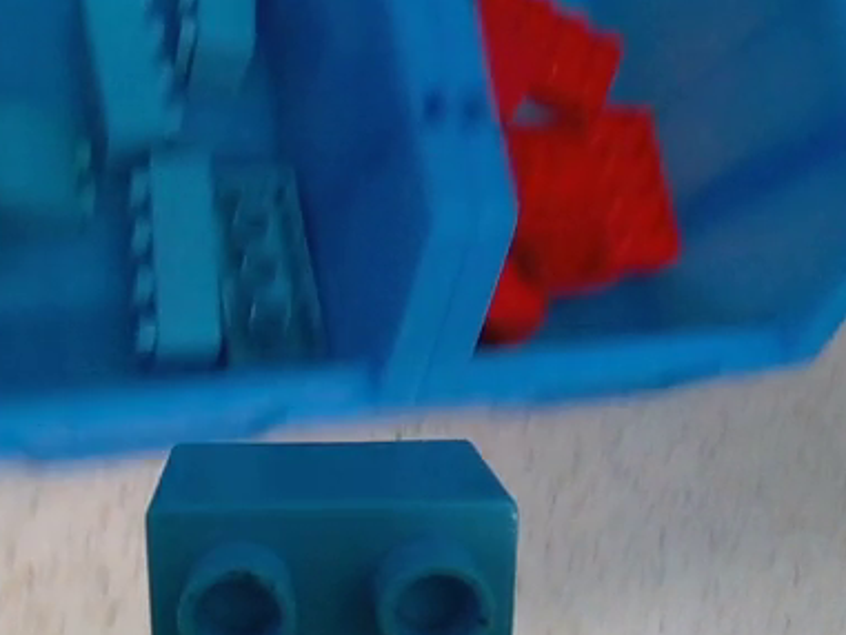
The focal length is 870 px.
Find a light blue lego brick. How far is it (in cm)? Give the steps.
Position in the image: (141, 116)
Edges: (89, 60), (161, 49)
Size in the image = √((161 - 89)² + (60 - 49)²) = 73 px
Actual size ≈ 2.3 cm
Depth = focal length · actual size / size in the image = 870 · 2.3 / 73 = 27.4 cm
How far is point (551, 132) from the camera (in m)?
0.317
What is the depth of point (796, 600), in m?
0.343
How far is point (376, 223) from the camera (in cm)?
23.9
